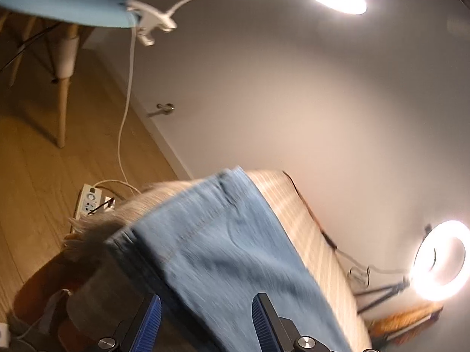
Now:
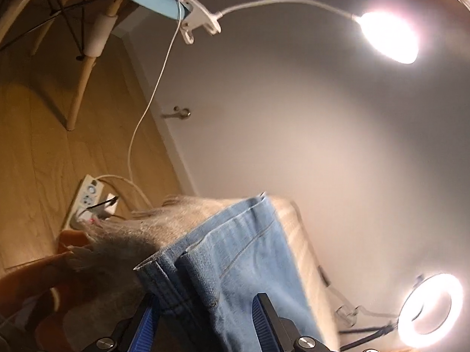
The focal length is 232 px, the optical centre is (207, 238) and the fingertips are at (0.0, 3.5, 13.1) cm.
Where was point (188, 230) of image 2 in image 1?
[152, 208]
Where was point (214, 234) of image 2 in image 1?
[172, 207]
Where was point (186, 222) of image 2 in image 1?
[151, 202]
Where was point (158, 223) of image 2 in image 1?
[127, 207]
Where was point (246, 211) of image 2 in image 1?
[214, 184]
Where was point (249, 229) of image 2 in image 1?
[218, 199]
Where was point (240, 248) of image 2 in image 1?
[205, 217]
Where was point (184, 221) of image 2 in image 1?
[149, 202]
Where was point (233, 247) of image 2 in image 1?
[196, 217]
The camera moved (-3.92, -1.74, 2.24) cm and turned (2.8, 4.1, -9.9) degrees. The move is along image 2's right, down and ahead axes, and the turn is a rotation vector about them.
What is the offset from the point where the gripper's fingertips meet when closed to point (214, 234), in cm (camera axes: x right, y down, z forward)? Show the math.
Match in image 1: (172, 207)
Lens distortion: small
Without the rotation = (172, 207) rotated by (-2.8, -4.1, 9.9) degrees = (160, 211)
Shift in x = 160 − 214 = -54 px
Pixels from centre = 160 − 207 = -47 px
Depth = (focal length × move right − pixels from centre × move ahead) / shift = (232 × (-3.92) − (-47) × 2.24) / (-54) = (-909.44 − (-105.28)) / (-54) = -804.16 / (-54) = 14.9 cm
Right of the camera = (x − centre x) × depth / focal length = (214 − 207) × 14.9 / 232 = 0.4 cm
Down from the camera = (y − centre y) × depth / focal length = (234 − 238) × 14.9 / 232 = -0.3 cm
Offset = (right, down, depth) − fingertips = (0.4, -0.3, 14.9) − (0.0, 3.5, 13.1) = (0.4, -3.8, 1.8) cm
Between the fingers? no
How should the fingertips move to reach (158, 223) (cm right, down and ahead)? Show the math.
Match in image 1: (127, 207)
Lens distortion: too large to triangulate
Depth ≈ 14.2 cm
Right of the camera = (x − centre x) × depth / focal length = (158 − 207) × 14.2 / 232 = -3.0 cm
Down from the camera = (y − centre y) × depth / focal length = (223 − 238) × 14.2 / 232 = -0.9 cm
Offset = (right, down, depth) − fingertips = (-3.0, -0.9, 14.2) − (0.0, 3.5, 13.1) = (-3.0, -4.4, 1.1) cm
Between the fingers? no
